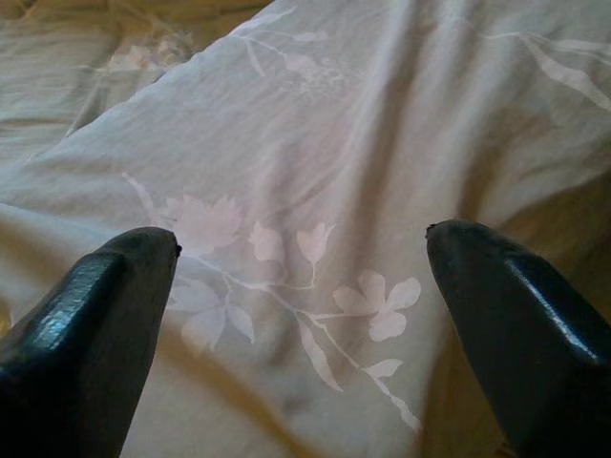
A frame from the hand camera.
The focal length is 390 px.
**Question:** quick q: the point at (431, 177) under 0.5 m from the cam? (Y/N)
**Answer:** Y

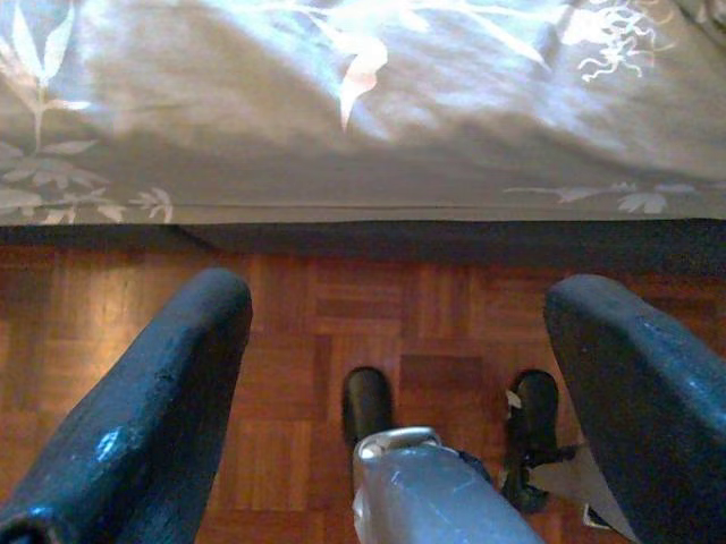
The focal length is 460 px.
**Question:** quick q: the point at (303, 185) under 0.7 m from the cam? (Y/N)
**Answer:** Y

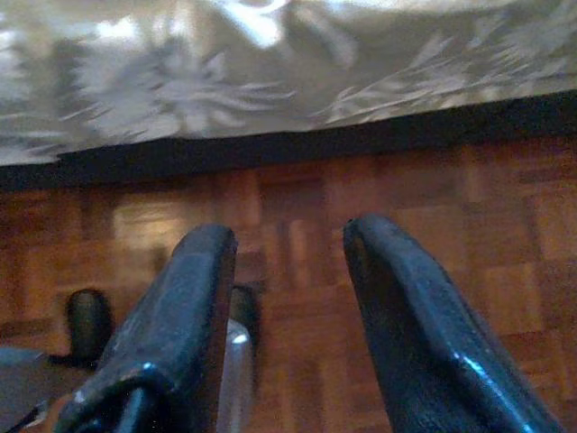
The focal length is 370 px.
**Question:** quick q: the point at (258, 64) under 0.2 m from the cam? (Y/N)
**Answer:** N

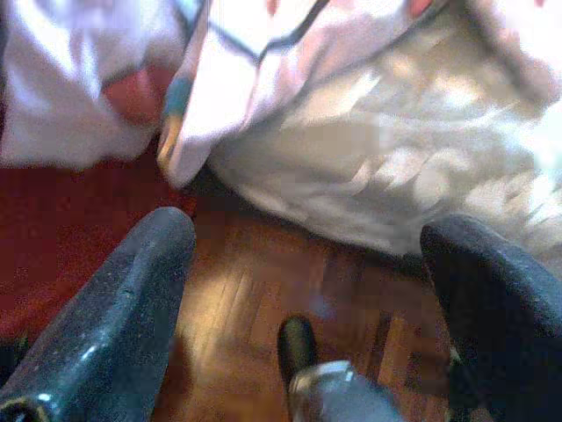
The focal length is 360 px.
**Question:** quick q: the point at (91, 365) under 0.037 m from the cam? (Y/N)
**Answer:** N

